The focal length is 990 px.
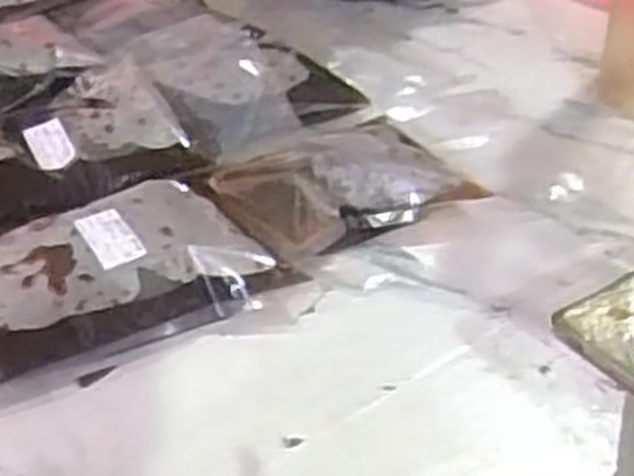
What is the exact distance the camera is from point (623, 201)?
666mm

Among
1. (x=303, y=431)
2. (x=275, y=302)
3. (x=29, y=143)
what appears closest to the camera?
(x=303, y=431)

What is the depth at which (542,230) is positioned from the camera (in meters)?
0.631

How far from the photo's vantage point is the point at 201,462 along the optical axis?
0.466 meters

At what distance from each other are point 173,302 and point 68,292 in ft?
0.185

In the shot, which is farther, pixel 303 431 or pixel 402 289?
pixel 402 289

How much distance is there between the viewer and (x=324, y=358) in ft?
1.748

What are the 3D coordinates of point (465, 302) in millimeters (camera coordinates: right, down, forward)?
(85, 37, 576)

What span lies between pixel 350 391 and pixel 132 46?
35.3 centimetres

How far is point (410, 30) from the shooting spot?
926 millimetres

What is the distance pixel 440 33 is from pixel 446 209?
0.331 meters

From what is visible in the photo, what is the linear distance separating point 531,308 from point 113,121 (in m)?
0.309

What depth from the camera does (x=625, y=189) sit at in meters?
0.679

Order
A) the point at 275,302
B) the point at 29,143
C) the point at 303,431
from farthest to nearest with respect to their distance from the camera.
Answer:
the point at 29,143, the point at 275,302, the point at 303,431

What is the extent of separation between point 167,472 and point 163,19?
16.09 inches

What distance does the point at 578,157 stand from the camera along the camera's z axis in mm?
716

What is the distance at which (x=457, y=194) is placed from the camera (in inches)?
24.46

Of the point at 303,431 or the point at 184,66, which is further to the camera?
the point at 184,66

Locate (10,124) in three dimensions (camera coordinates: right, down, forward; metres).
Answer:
(-0.213, -0.079, 0.676)

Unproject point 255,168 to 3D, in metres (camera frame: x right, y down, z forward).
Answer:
(-0.039, -0.044, 0.625)

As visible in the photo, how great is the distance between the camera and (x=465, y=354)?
540mm

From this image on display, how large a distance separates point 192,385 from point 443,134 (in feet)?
1.005

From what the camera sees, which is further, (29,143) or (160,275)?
(29,143)
